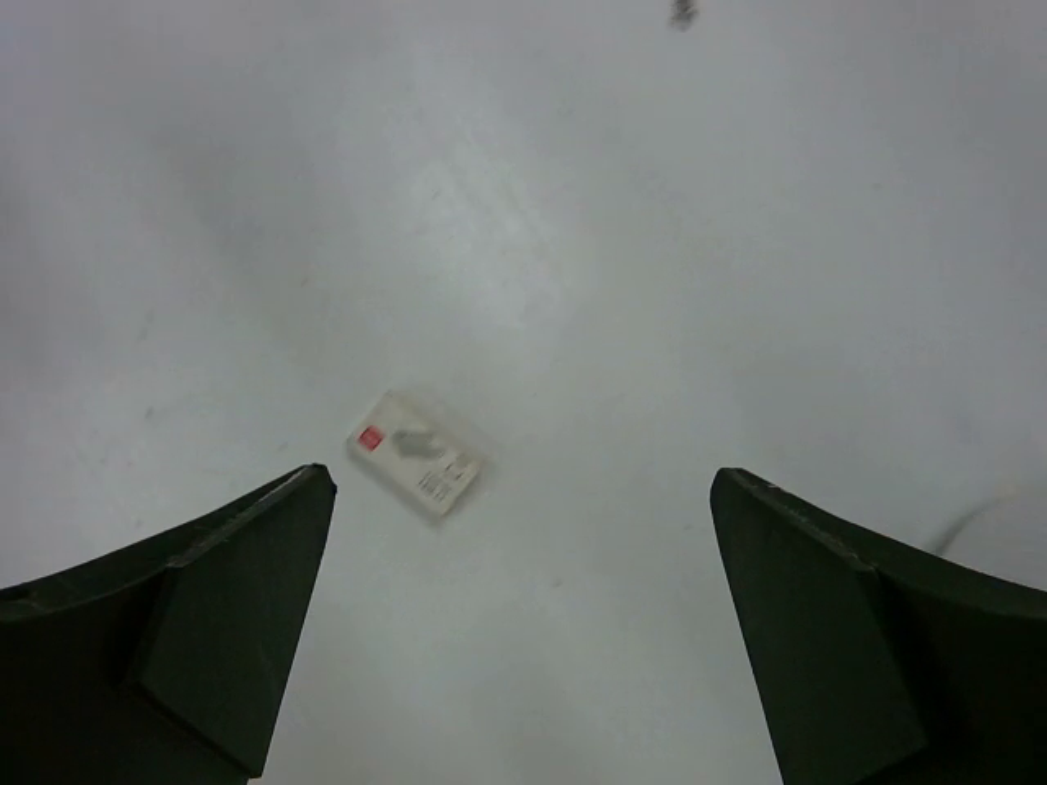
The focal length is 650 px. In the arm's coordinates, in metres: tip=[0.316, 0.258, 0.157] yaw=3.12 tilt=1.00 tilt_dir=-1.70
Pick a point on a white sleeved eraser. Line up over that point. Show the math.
White sleeved eraser: at (398, 440)
Going straight down, the gripper lands at: (471, 480)
Offset right in the picture ≈ -0.033 m
Offset up in the picture ≈ 0.018 m
Picture right, in the arm's axes = (cos(yaw), sin(yaw)) = (cos(3.12), sin(3.12)) = (-1.000, 0.022)
Picture up, in the arm's axes = (-sin(yaw), cos(yaw)) = (-0.022, -1.000)
Move = offset right × picture right + offset up × picture up = -0.033 × (-1.000, 0.022) + 0.018 × (-0.022, -1.000) = (0.033, -0.019) m
Target = tip + move = (0.316, 0.258) + (0.033, -0.019) = (0.349, 0.239) m
Distance to move = √(0.033² + (-0.019)²) = 0.038 m
Lined up before moving (within 0.02 m)? 0.038 ≥ 0.02, so no
